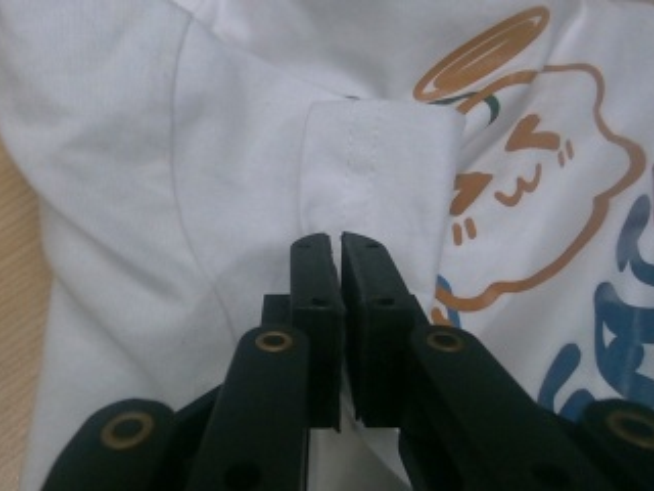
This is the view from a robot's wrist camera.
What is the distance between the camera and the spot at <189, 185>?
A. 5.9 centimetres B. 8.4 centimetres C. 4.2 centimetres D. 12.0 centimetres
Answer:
D
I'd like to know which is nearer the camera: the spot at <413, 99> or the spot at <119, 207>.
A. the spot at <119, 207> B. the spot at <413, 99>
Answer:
A
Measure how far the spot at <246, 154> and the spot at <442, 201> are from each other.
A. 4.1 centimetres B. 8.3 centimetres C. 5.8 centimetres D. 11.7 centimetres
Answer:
C
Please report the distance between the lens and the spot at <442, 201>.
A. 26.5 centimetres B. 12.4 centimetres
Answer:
B
